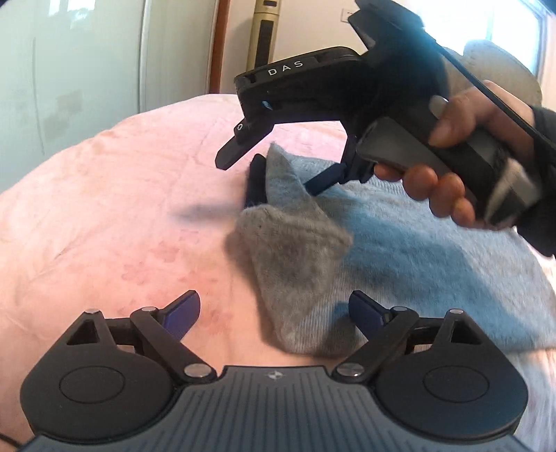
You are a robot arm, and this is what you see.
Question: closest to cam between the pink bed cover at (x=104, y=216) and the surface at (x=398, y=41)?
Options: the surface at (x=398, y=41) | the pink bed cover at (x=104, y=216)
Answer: the surface at (x=398, y=41)

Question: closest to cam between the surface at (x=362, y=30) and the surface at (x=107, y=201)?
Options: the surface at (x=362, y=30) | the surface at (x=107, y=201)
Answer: the surface at (x=362, y=30)

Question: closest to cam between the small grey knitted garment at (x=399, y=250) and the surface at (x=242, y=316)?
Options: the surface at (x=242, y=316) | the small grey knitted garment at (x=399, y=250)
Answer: the surface at (x=242, y=316)

